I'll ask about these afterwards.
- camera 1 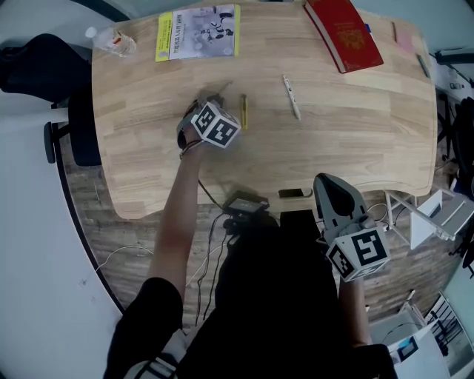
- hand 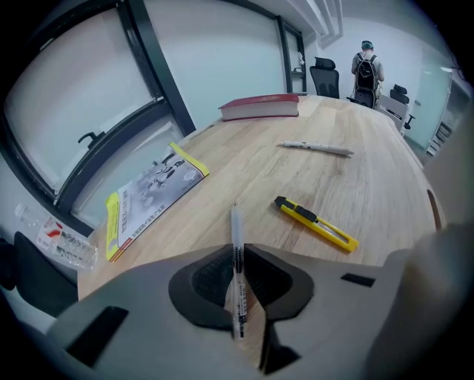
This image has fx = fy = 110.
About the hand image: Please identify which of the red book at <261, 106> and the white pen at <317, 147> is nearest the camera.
white pen
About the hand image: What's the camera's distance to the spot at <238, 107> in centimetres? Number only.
33.0
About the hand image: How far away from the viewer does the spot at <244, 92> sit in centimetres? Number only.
87.5
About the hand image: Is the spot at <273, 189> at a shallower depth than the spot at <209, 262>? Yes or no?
No
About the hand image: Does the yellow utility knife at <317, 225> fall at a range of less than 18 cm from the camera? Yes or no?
Yes
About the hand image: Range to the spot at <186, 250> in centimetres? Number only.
12.1
